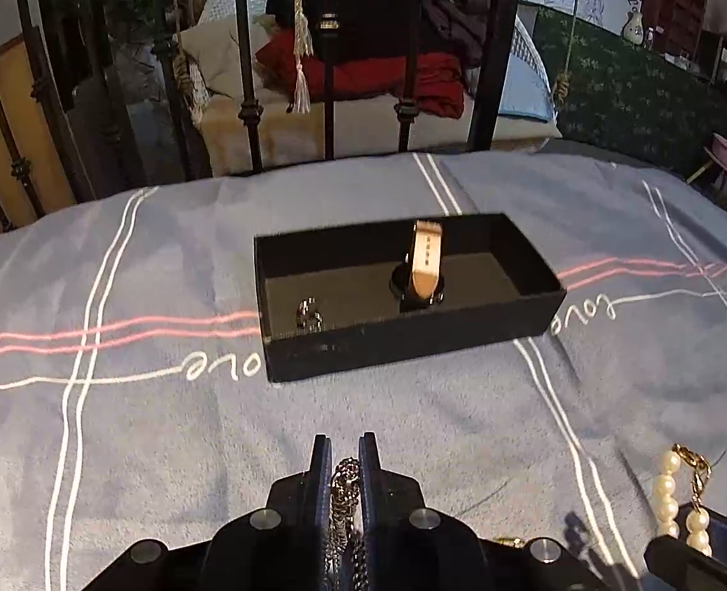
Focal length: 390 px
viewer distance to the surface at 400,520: 0.076 m
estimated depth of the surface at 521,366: 0.243 m
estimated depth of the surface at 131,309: 0.254 m
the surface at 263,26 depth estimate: 1.049 m
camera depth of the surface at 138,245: 0.303 m
